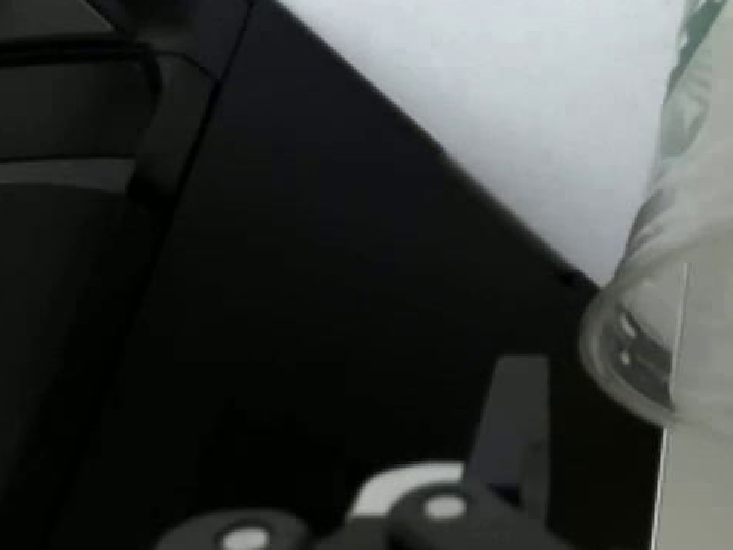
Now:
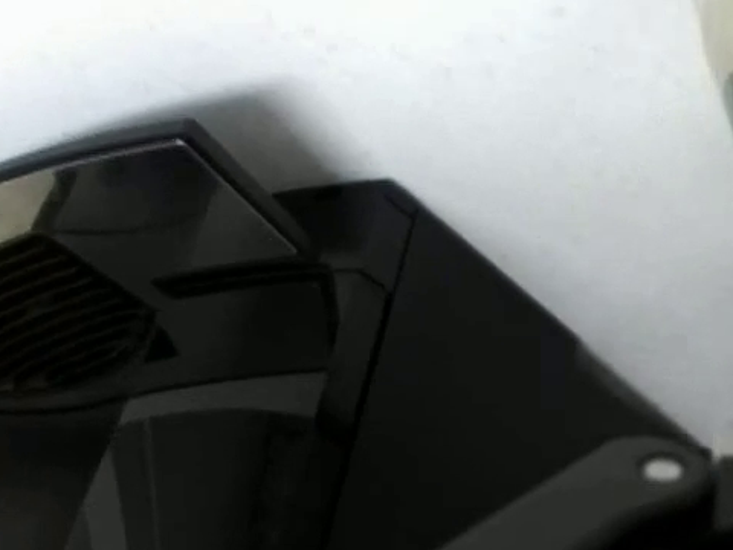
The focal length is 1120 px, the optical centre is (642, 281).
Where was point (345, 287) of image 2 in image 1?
[168, 72]
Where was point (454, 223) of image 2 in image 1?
[302, 12]
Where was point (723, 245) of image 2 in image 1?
[589, 59]
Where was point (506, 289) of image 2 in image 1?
[360, 88]
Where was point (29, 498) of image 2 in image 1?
out of view
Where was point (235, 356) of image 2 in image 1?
[50, 137]
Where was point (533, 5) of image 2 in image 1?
out of view
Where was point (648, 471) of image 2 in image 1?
on the gripper
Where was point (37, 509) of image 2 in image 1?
out of view
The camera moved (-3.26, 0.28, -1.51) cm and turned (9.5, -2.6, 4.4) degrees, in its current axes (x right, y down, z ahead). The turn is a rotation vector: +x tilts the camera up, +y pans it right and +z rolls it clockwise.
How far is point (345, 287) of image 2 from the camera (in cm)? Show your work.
Match in image 1: (168, 72)
Lens distortion: small
With the camera's turn undone = (168, 72) rotated by (-9.5, 2.6, -4.4) degrees = (226, 296)
Shift in x = 226 − 345 = -119 px
Pixels from centre = 226 − 642 = -416 px
Depth = (focal length × move right − pixels from centre × move ahead) ÷ shift = (1120 × (-3.26) − (-416) × (-1.51)) ÷ (-119) = (-3651.2 − 628.16) ÷ (-119) = -4279.36 ÷ (-119) = 36.0 cm
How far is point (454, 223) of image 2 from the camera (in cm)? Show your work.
Match in image 1: (302, 12)
Lens distortion: small
With the camera's turn undone = (302, 12) rotated by (-9.5, 2.6, -4.4) degrees = (352, 228)
Shift in x = 352 − 454 = -102 px
Pixels from centre = 352 − 642 = -290 px
Depth = (focal length × move right − pixels from centre × move ahead) ÷ shift = (1120 × (-3.26) − (-290) × (-1.51)) ÷ (-102) = (-3651.2 − 437.9) ÷ (-102) = -4089.1 ÷ (-102) = 40.1 cm
